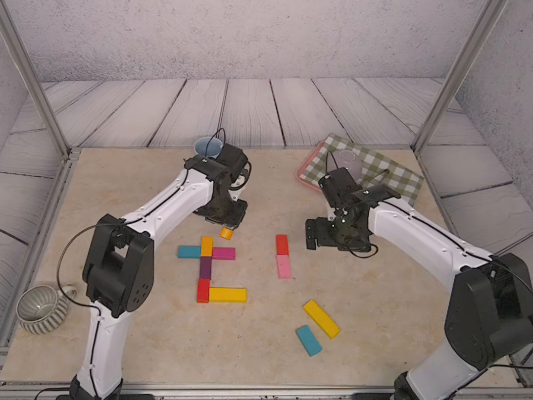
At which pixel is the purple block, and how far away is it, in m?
(205, 262), 0.962 m
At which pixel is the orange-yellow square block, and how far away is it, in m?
(207, 240), 1.005 m
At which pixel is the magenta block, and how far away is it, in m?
(219, 253), 0.984 m
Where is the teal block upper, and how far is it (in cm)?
(184, 251), 98.1 cm
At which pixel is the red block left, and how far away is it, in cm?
(203, 284), 93.3 cm
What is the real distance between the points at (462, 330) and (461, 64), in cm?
81.3
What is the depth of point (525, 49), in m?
0.833
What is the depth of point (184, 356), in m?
0.826
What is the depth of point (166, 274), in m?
0.949
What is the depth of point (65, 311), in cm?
85.5
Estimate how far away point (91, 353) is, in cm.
60.6
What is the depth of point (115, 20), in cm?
94.6
